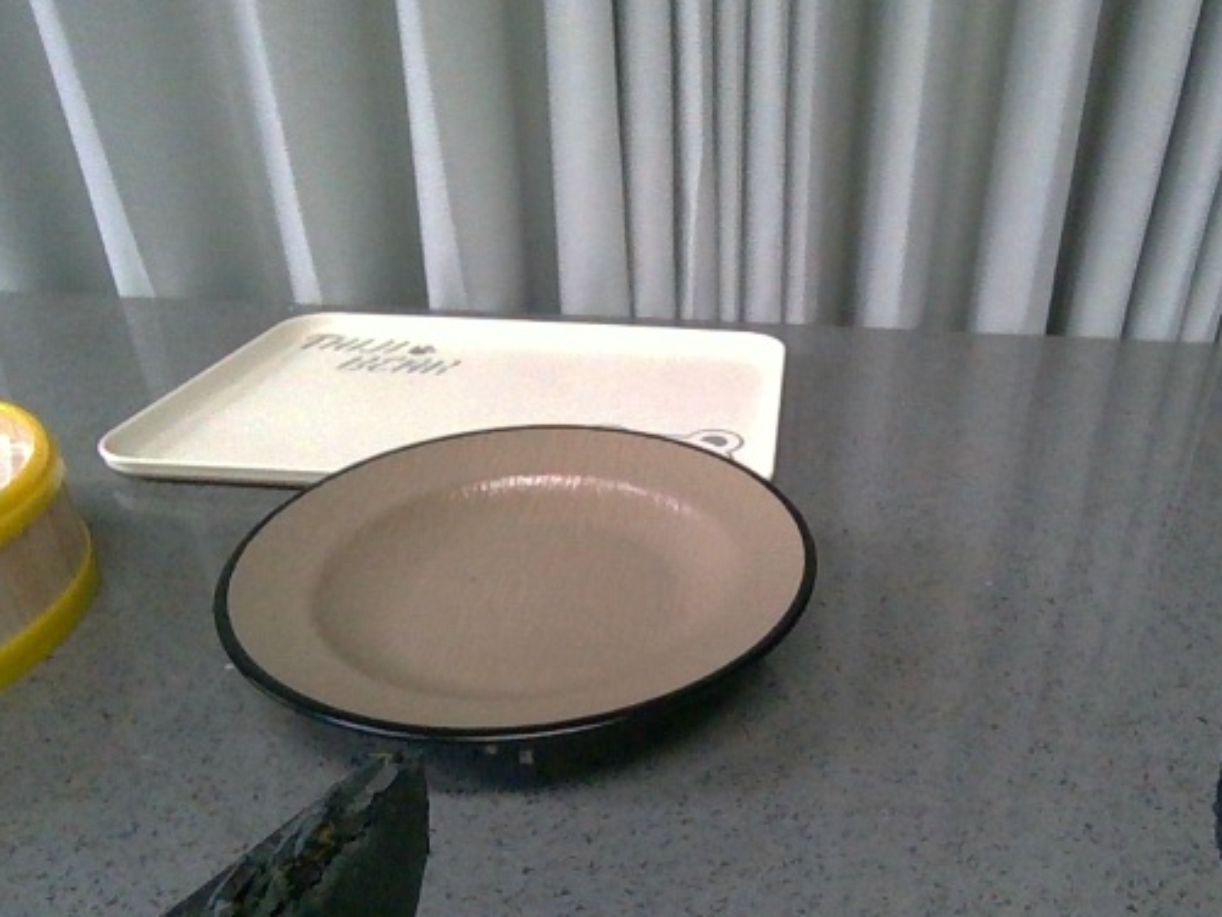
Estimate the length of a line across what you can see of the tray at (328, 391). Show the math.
Actual size ≈ 38.7 cm
Edges: (162, 398), (779, 398)
Apparent size = 779 - 162 = 617 px
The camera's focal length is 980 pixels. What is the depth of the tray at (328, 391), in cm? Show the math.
Depth = focal length · actual size / apparent size = 980 · 38.7 / 617 = 61.5 cm
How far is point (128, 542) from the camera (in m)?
0.476
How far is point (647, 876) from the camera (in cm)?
30.0
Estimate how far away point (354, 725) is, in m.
0.294
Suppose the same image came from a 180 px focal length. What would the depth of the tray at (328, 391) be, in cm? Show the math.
Depth = focal length · actual size / apparent size = 180 · 38.7 / 617 = 11.3 cm
